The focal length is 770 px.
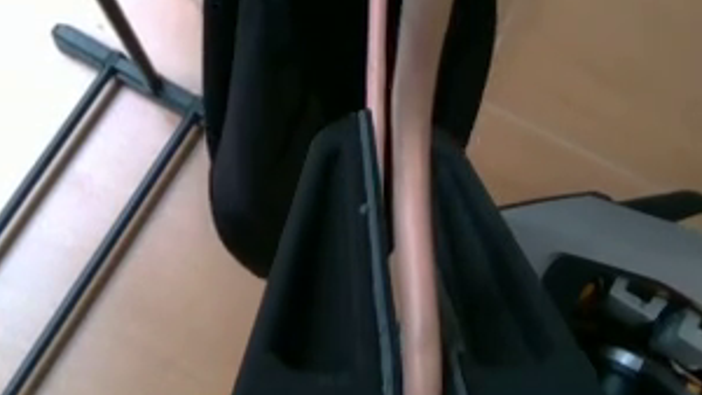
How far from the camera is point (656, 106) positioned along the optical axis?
1.230 metres

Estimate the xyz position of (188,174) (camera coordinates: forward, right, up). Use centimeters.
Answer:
(119.1, -25.7, 3.8)

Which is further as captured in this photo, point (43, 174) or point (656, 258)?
point (43, 174)

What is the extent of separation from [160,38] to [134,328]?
1.575ft

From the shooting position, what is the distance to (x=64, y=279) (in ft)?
3.750

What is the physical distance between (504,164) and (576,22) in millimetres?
284

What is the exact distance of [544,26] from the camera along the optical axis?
1.267m

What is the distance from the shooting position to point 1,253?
115.2 centimetres

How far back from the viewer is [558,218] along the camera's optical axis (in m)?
0.947

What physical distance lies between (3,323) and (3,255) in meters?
0.104

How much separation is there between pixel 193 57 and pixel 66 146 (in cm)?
24.9

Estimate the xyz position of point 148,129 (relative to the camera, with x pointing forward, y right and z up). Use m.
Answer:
(1.210, -0.326, 0.109)

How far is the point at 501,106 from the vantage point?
48.43 inches

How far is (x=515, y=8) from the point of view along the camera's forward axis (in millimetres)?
1277

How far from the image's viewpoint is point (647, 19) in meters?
1.271

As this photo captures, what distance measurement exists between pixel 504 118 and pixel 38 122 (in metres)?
0.750

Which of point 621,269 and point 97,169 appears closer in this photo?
point 621,269

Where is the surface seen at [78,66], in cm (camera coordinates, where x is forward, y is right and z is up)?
(123.9, -45.3, 21.7)

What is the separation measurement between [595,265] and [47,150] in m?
0.831

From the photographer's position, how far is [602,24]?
1.269 m

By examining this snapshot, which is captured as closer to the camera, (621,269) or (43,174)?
(621,269)
